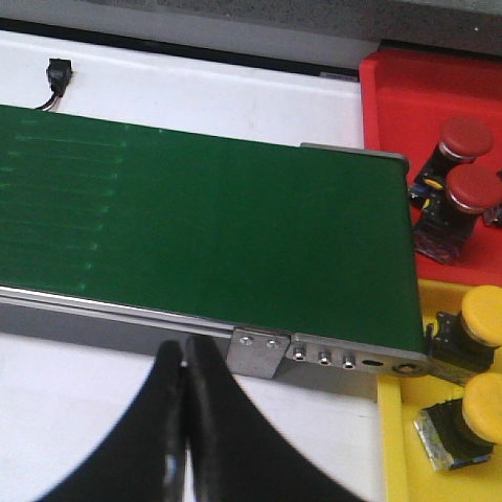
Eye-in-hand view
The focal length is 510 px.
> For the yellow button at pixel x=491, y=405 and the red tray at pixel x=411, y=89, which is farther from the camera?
The red tray
